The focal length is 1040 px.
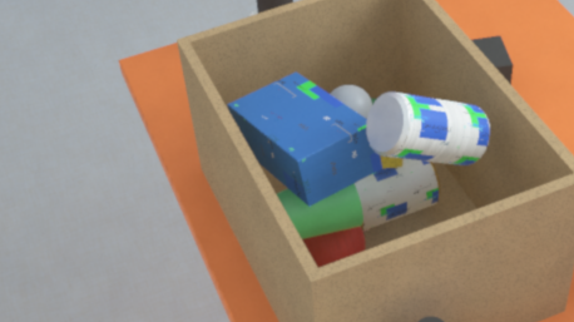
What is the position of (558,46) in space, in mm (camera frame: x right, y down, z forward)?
(388, -163, 1500)

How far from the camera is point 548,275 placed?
1.113m

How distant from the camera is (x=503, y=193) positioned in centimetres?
120.5

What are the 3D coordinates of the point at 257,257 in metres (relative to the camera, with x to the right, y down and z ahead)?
(-0.034, 0.111, 1.191)

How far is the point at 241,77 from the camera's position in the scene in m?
1.286

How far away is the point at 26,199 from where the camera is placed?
7.500 ft

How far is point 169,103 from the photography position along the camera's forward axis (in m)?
1.478

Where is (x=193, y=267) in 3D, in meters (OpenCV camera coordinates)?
(-0.191, 0.218, 2.116)

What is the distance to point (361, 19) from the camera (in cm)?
130.2

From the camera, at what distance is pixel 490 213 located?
39.36 inches

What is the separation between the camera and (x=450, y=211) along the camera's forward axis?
1293 mm

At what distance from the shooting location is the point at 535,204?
1017mm
